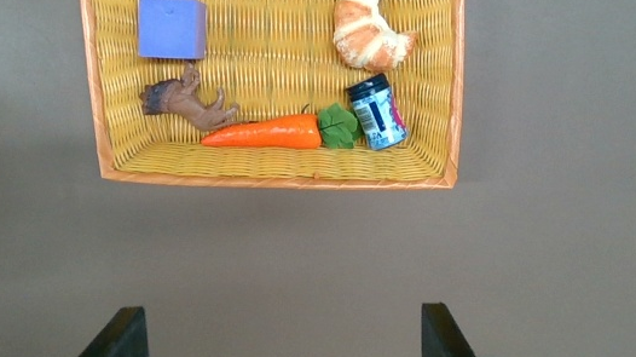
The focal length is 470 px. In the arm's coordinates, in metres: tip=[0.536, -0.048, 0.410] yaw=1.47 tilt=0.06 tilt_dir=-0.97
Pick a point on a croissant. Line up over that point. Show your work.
Croissant: at (369, 45)
Going straight down, the gripper lands at: (318, 144)
Error right in the image ≈ 0.056 m
Error up in the image ≈ 0.108 m
Image right, in the arm's axes = (cos(yaw), sin(yaw)) = (cos(1.47), sin(1.47)) = (0.101, 0.995)
Image up, in the arm's axes = (-sin(yaw), cos(yaw)) = (-0.995, 0.101)
Move = error right * image right + error up * image up = 0.056 * (0.101, 0.995) + 0.108 * (-0.995, 0.101) = (-0.102, 0.067) m
Goal = tip + move = (0.536, -0.048) + (-0.102, 0.067) = (0.434, 0.019) m
Length of the move = sqrt((-0.102)^2 + 0.067^2) = 0.122 m
Already lined up (within 0.02 m)? 0.122 >= 0.02, so no
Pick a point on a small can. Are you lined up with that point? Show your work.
Small can: at (371, 97)
Going straight down, the gripper lands at: (318, 144)
Error right in the image ≈ 0.059 m
Error up in the image ≈ 0.052 m
Image right, in the arm's axes = (cos(yaw), sin(yaw)) = (cos(1.47), sin(1.47)) = (0.101, 0.995)
Image up, in the arm's axes = (-sin(yaw), cos(yaw)) = (-0.995, 0.101)
Move = error right * image right + error up * image up = 0.059 * (0.101, 0.995) + 0.052 * (-0.995, 0.101) = (-0.046, 0.064) m
Goal = tip + move = (0.536, -0.048) + (-0.046, 0.064) = (0.490, 0.016) m
Length of the move = sqrt((-0.046)^2 + 0.064^2) = 0.079 m
Lined up (within 0.02 m)? 0.079 >= 0.02, so no
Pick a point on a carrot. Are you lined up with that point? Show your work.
Carrot: at (296, 132)
Going straight down, the gripper lands at: (318, 144)
Error right in the image ≈ -0.024 m
Error up in the image ≈ 0.014 m
Image right, in the arm's axes = (cos(yaw), sin(yaw)) = (cos(1.47), sin(1.47)) = (0.101, 0.995)
Image up, in the arm's axes = (-sin(yaw), cos(yaw)) = (-0.995, 0.101)
Move = error right * image right + error up * image up = -0.024 * (0.101, 0.995) + 0.014 * (-0.995, 0.101) = (-0.016, -0.022) m
Goal = tip + move = (0.536, -0.048) + (-0.016, -0.022) = (0.520, -0.070) m
Length of the move = sqrt((-0.016)^2 + (-0.022)^2) = 0.027 m
Lined up (within 0.02 m)? 0.027 >= 0.02, so no
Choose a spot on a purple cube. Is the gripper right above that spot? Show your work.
Purple cube: at (173, 23)
Going straight down, the gripper lands at: (318, 144)
Error right in the image ≈ -0.148 m
Error up in the image ≈ 0.133 m
Image right, in the arm's axes = (cos(yaw), sin(yaw)) = (cos(1.47), sin(1.47)) = (0.101, 0.995)
Image up, in the arm's axes = (-sin(yaw), cos(yaw)) = (-0.995, 0.101)
Move = error right * image right + error up * image up = -0.148 * (0.101, 0.995) + 0.133 * (-0.995, 0.101) = (-0.147, -0.134) m
Goal = tip + move = (0.536, -0.048) + (-0.147, -0.134) = (0.389, -0.182) m
Length of the move = sqrt((-0.147)^2 + (-0.134)^2) = 0.199 m
Lined up (within 0.02 m)? 0.199 >= 0.02, so no
